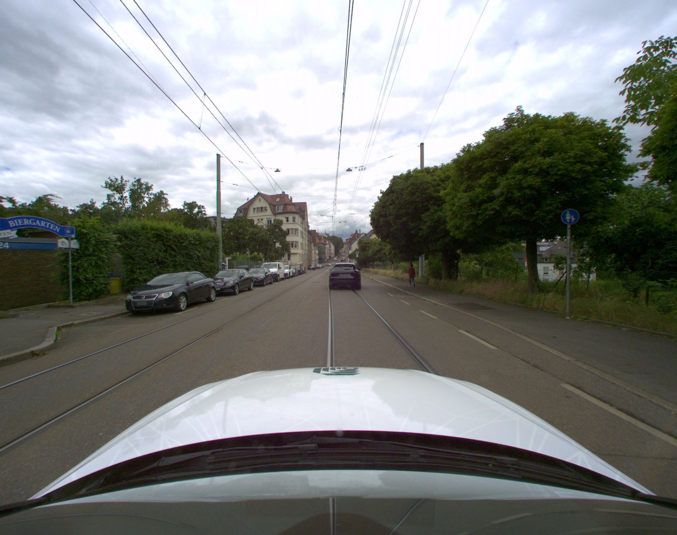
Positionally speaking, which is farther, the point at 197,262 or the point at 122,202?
the point at 122,202

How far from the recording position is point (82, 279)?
33.6 feet

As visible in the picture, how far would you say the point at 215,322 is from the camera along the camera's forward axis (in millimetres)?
7561

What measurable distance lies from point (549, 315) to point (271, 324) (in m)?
7.73

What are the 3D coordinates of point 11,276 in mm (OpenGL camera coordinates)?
(-12449, -323, -10329)

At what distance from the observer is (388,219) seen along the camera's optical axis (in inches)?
615

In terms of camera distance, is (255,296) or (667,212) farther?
(255,296)

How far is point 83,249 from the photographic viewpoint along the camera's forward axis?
34.2ft

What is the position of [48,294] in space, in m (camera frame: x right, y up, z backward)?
(-12.32, -1.15, -11.57)

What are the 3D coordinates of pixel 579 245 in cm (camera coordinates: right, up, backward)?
(1203, 108, -1416)

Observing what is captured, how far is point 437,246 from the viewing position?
14.5 meters

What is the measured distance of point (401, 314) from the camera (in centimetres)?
878

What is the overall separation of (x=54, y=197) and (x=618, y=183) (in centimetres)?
3223

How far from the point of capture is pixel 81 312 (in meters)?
9.20

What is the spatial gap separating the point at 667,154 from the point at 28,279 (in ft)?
61.5

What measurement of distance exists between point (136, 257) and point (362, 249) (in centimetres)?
3889

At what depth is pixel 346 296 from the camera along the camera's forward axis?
531 inches

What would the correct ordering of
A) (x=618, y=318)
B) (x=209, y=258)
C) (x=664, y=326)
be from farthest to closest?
(x=209, y=258) → (x=618, y=318) → (x=664, y=326)

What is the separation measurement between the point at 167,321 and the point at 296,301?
491cm

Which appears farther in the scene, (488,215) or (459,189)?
(459,189)

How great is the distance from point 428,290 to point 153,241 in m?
15.3

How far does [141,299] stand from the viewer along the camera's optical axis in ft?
28.7

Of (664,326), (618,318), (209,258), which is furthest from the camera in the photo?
(209,258)
